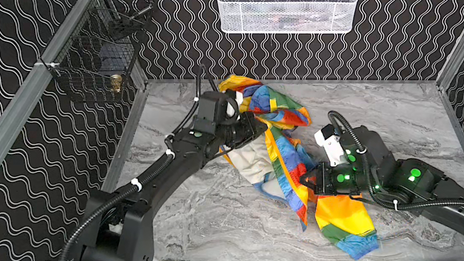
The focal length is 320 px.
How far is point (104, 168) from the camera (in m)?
1.015
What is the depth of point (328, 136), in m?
0.661
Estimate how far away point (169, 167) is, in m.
0.543
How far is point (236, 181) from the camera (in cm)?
96.0
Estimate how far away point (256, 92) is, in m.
1.058
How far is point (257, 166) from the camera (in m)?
0.951
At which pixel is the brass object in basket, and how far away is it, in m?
(116, 78), 0.824 m
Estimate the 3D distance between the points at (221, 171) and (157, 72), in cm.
50.9
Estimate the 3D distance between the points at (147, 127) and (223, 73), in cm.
35.4
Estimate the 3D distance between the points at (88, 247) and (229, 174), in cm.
54.2
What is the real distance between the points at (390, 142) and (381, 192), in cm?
56.7
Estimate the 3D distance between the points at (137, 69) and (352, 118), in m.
0.815
